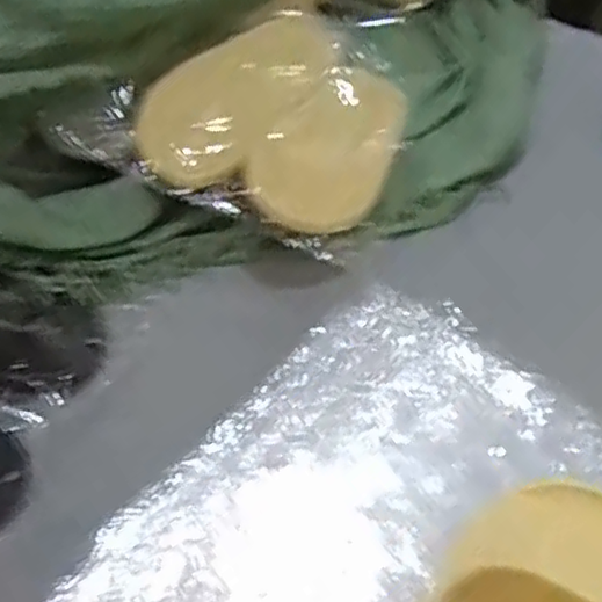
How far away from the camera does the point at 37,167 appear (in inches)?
25.12

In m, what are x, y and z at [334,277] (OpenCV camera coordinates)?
(0.029, -0.020, 0.647)

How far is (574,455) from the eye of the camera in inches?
20.09

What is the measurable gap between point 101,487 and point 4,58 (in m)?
0.352

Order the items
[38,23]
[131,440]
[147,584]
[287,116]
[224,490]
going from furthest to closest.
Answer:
[287,116] → [38,23] → [131,440] → [224,490] → [147,584]

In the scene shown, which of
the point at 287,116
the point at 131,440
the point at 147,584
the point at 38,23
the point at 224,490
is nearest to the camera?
the point at 147,584

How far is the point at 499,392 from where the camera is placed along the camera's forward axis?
21.09 inches

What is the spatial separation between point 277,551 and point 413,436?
0.122 m

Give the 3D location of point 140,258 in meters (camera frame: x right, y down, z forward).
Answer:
(-0.130, -0.035, 0.626)

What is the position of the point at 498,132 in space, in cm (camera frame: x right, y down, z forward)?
(20.8, -17.7, 79.5)

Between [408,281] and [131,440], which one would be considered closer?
[131,440]

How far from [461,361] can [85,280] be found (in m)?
0.289

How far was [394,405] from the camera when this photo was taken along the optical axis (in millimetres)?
525

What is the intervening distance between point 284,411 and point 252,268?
169mm

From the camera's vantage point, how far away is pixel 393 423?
519 mm

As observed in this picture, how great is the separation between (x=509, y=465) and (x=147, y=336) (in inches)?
11.14

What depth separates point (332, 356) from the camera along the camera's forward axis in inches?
21.27

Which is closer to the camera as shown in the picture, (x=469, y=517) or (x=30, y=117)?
(x=469, y=517)

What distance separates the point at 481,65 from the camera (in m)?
0.883

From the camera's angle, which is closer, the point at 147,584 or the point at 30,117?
the point at 147,584

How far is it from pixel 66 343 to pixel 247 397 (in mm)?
136

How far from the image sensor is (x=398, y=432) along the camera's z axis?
51.6 cm

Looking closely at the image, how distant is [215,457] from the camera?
1.607 ft
